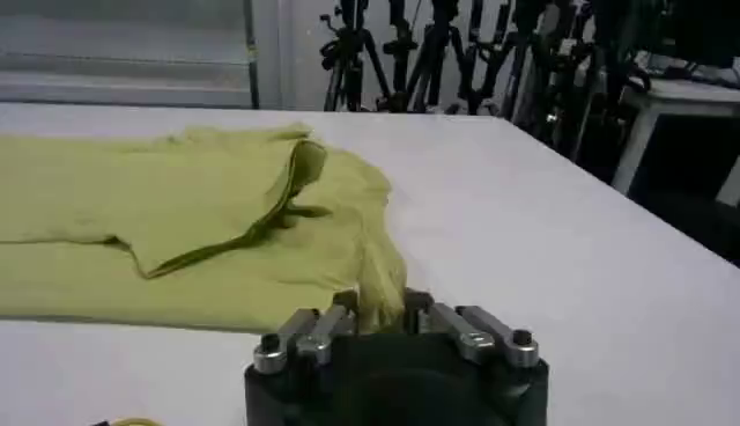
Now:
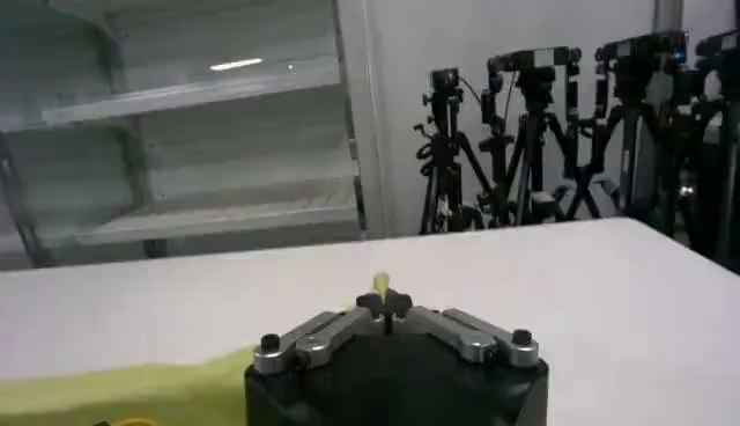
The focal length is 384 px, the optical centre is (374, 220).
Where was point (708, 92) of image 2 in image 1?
[585, 35]
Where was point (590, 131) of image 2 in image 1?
[487, 55]
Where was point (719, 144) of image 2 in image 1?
[584, 86]
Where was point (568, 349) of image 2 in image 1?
[426, 193]
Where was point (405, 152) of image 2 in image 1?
[307, 47]
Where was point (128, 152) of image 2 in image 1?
out of view
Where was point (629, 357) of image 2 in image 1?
[473, 199]
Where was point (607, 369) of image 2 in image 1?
[454, 206]
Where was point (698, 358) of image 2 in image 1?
[522, 201]
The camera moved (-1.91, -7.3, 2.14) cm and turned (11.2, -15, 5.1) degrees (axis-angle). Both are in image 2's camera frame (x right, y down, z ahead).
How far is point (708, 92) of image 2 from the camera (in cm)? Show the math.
Same point in image 1: (585, 35)
Lens distortion: small
With the camera's turn undone = (585, 35) rotated by (-11.2, 15, -5.1) degrees = (697, 71)
Shift in y = 71 - 92 = -21 px
Pixels from centre = 71 - 220 = -149 px
Depth = (focal length * move down - pixels from centre * move ahead) / shift = (384 * (-7.3) - (-149) * 2.14) / (-21) = (-2803.2 - (-318.86)) / (-21) = -2484.34 / (-21) = 118.3 cm
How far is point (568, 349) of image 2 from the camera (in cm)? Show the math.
Same point in image 1: (426, 193)
Lens distortion: small
With the camera's turn undone = (426, 193) rotated by (-11.2, 15, -5.1) degrees = (536, 260)
Shift in y = 260 - 349 = -89 px
Pixels from centre = 260 - 220 = 40 px
Depth = (focal length * move down - pixels from centre * move ahead) / shift = (384 * (-7.3) - 40 * 2.14) / (-89) = (-2803.2 - 85.6) / (-89) = -2888.8 / (-89) = 32.5 cm
